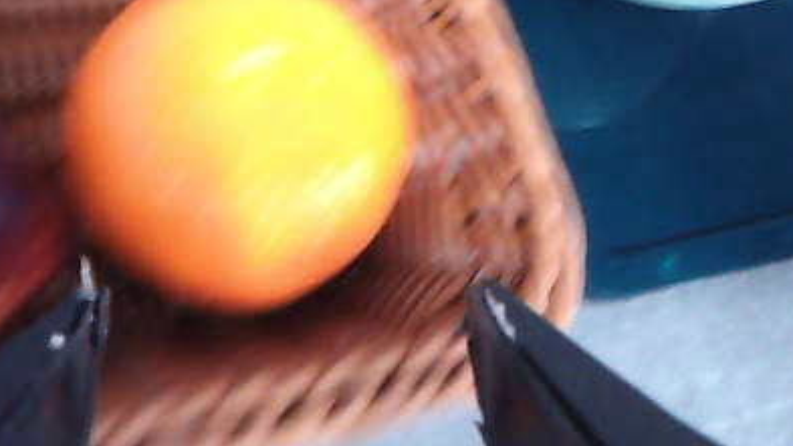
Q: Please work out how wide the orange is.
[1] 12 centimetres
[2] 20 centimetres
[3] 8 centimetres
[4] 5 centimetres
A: [3]
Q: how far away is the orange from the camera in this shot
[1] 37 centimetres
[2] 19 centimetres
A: [2]
